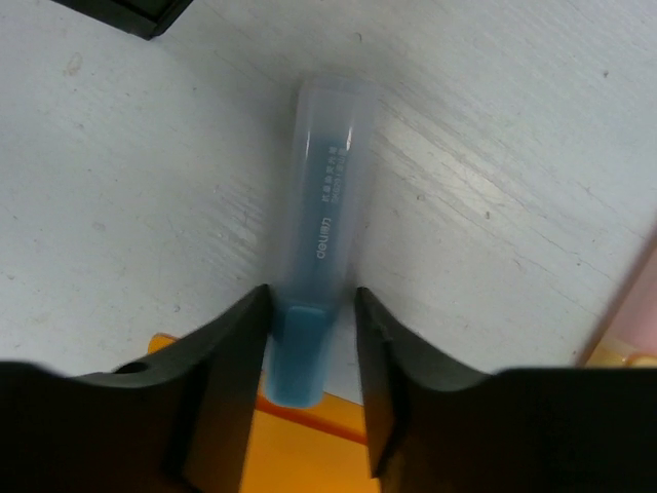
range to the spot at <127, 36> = 125 millimeters
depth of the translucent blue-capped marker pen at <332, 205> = 135 millimeters
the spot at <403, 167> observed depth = 135 millimeters
